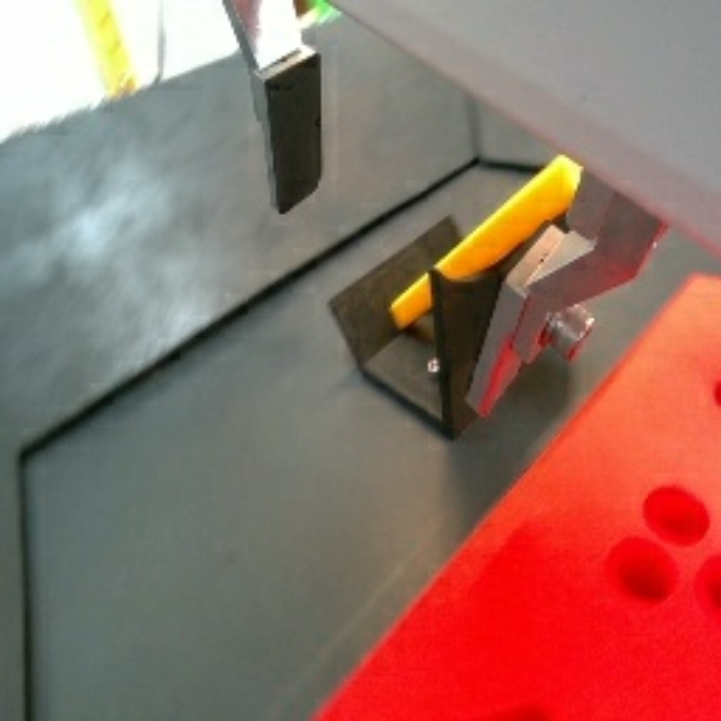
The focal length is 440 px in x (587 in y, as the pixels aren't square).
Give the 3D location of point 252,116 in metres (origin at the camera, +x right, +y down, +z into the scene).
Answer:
(-0.102, -0.189, 0.449)

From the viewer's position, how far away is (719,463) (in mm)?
134

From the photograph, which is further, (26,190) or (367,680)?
(26,190)

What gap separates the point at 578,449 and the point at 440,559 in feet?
0.236

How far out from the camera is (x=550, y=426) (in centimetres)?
22.9

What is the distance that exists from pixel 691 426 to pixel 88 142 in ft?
1.498

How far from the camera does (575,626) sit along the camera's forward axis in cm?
11.3

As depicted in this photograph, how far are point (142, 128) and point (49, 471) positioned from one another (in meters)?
0.246

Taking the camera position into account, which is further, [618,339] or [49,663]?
[618,339]

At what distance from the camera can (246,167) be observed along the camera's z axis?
1.412 feet

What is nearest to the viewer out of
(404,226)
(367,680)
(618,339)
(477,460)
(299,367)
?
(367,680)

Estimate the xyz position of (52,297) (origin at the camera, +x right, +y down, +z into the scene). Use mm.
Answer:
(-238, -40, 347)

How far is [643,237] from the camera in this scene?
0.081 m

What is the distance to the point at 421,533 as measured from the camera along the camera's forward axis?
0.204m

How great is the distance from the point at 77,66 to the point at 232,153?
8.31 inches

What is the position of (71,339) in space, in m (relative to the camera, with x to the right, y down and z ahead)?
(-0.219, -0.014, 0.342)

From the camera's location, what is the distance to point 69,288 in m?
0.352

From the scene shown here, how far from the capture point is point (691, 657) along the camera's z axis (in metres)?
0.103

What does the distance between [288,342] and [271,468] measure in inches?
4.33

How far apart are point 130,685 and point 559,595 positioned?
0.174 m

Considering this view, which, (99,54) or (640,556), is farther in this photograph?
(99,54)

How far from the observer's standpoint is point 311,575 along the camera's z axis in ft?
0.663

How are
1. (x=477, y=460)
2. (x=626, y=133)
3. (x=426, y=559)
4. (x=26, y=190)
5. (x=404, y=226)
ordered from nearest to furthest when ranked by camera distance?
1. (x=626, y=133)
2. (x=426, y=559)
3. (x=477, y=460)
4. (x=26, y=190)
5. (x=404, y=226)
